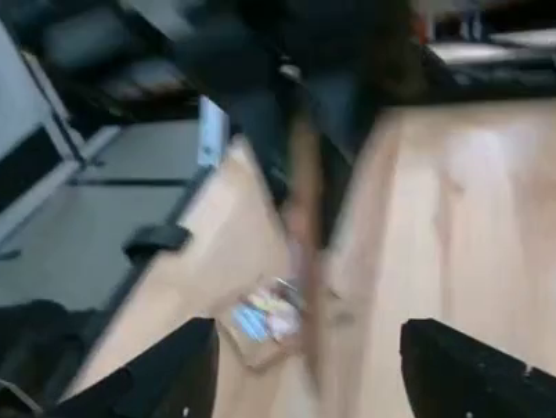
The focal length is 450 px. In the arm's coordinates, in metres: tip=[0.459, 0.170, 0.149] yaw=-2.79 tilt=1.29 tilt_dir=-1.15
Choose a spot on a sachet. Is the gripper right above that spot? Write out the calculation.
Sachet: pixel (263, 321)
Where the gripper would land: below the image
Offset right in the image ≈ -0.043 m
Offset up in the image ≈ 0.134 m
Image right, in the arm's axes = (cos(yaw), sin(yaw)) = (cos(-2.79), sin(-2.79)) = (-0.939, -0.344)
Image up, in the arm's axes = (-sin(yaw), cos(yaw)) = (0.344, -0.939)
Move = offset right × image right + offset up × image up = -0.043 × (-0.939, -0.344) + 0.134 × (0.344, -0.939) = (0.086, -0.111) m
New position = tip + move = (0.459, 0.170) + (0.086, -0.111) = (0.545, 0.059) m
Distance to move = √(0.086² + (-0.111)²) = 0.140 m
Lined up (within 0.02 m)? 0.140 ≥ 0.02, so no
